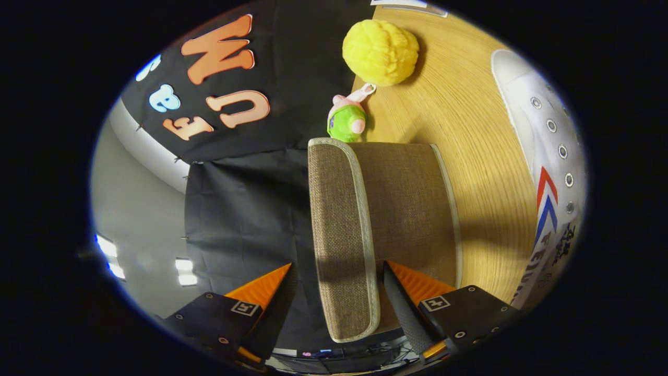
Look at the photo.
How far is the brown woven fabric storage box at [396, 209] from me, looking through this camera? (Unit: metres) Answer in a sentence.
The camera is separated from the brown woven fabric storage box at [396, 209] by 0.167m.
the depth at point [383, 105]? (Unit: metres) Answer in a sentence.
Point [383, 105] is at a depth of 0.346m.
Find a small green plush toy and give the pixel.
[346, 121]
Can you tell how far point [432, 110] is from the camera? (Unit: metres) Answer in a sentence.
The camera sees point [432, 110] at a depth of 0.198m.
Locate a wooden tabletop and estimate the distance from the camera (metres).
[479, 156], 0.140m
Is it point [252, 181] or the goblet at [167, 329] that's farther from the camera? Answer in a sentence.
I can't tell, because I don't see any goblet.
